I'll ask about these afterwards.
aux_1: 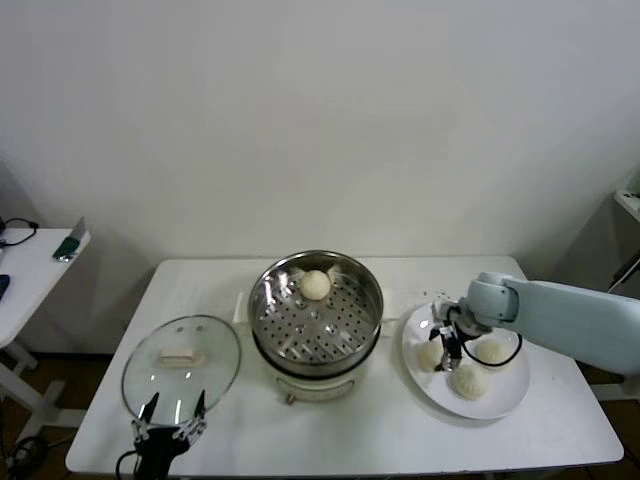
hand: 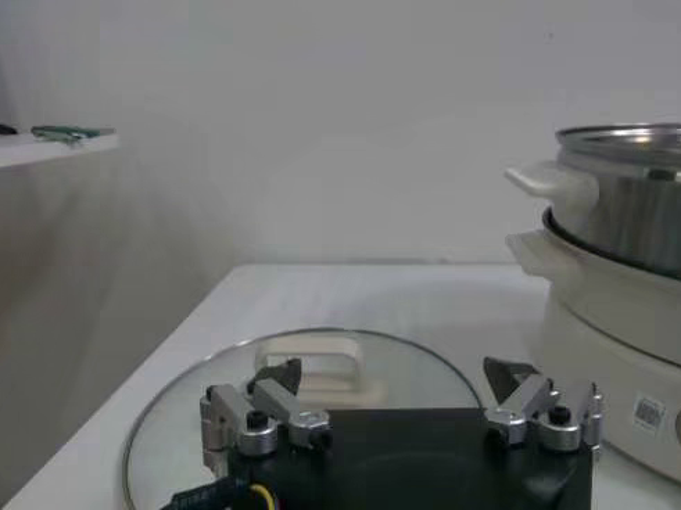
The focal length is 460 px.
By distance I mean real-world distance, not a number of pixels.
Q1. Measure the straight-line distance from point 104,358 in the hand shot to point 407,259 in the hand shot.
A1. Looks like 56.9 centimeters.

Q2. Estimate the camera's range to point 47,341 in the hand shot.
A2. Somewhere near 84.0 centimeters.

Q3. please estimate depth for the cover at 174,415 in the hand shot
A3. Maybe 39.3 centimeters.

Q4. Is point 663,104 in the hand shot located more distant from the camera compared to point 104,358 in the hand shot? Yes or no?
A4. no

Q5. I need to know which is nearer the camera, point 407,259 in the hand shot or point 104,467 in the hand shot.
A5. Going with point 104,467 in the hand shot.

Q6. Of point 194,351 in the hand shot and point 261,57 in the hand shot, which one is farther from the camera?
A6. Point 261,57 in the hand shot, by depth.

